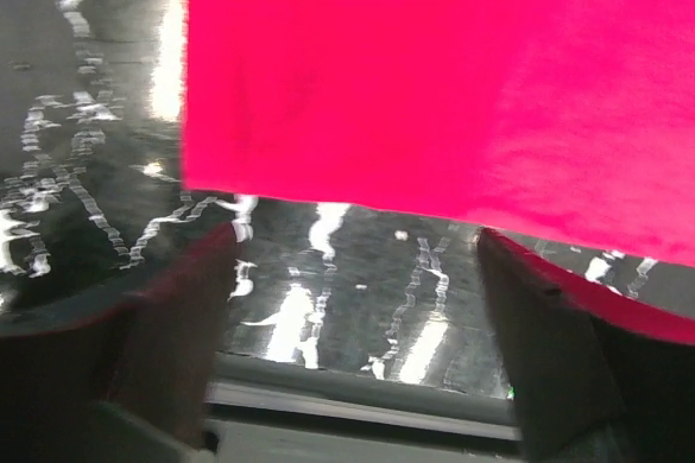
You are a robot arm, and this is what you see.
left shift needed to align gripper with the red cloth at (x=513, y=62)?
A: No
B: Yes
A: No
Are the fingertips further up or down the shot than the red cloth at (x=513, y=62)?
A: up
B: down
B: down
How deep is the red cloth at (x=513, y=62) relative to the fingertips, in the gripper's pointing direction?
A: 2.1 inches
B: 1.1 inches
A: 2.1 inches
